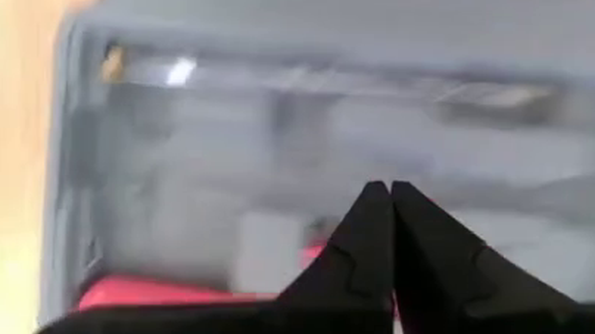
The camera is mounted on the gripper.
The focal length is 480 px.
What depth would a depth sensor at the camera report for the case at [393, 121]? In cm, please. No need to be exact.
17
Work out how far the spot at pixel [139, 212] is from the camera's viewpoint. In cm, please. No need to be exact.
19
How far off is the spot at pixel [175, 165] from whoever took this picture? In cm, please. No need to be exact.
18
